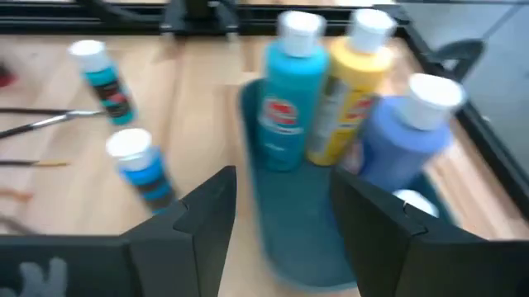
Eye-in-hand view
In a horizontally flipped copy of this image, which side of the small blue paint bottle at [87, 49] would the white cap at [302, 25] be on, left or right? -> left
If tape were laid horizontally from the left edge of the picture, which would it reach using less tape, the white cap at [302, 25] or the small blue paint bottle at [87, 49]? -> the small blue paint bottle
